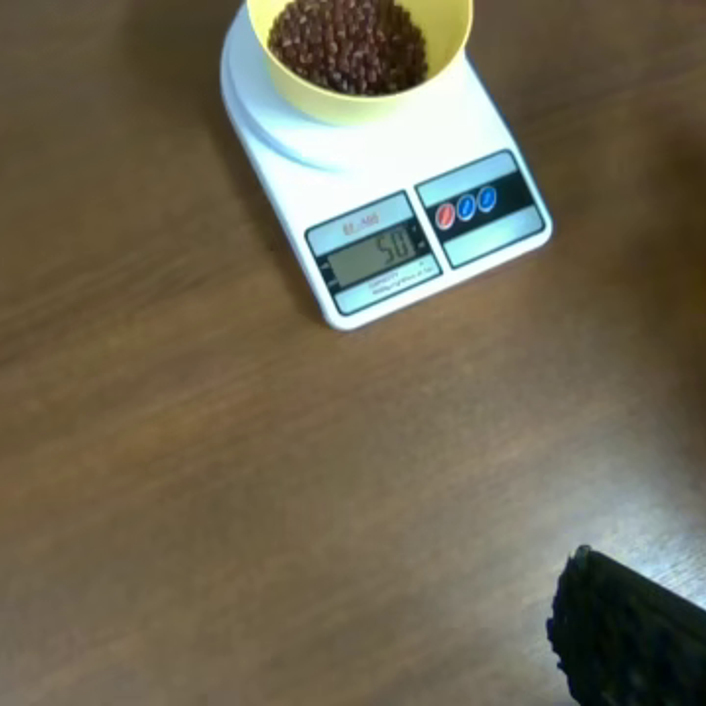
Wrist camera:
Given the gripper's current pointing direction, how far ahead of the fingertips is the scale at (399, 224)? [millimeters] Approx. 299 mm
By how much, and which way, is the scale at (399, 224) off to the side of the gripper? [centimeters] Right: 7.5 cm
